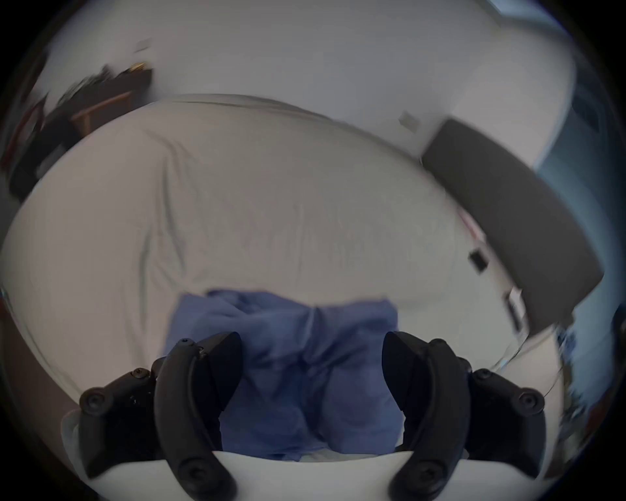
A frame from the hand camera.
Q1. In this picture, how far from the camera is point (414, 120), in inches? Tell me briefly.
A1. Approximately 41.4 inches.

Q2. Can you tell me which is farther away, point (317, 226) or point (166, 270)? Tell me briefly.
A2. Point (317, 226).

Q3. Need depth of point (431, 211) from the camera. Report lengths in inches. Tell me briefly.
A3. It's roughly 18.1 inches from the lens.

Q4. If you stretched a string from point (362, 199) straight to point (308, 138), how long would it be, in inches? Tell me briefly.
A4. Best guess: 12.7 inches.

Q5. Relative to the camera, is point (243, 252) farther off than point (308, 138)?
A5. No.

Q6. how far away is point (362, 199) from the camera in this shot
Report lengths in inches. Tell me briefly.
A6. Depth: 14.6 inches.

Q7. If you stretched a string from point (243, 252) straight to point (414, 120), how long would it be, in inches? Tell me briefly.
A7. My estimate is 61.7 inches.

